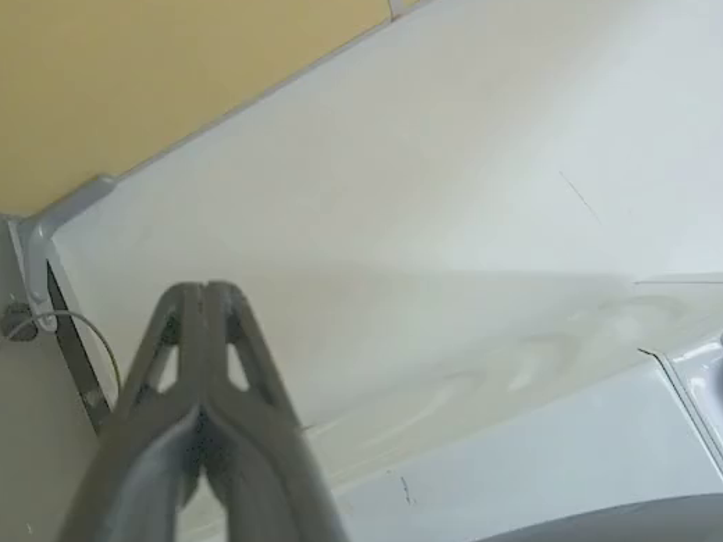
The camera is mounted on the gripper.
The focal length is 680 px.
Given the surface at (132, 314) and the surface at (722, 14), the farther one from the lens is the surface at (132, 314).
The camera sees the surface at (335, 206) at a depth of 1077 mm.
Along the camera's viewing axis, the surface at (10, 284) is 1115 mm out.
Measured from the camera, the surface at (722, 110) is 973 mm away.
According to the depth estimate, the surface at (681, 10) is 992 mm from the camera.
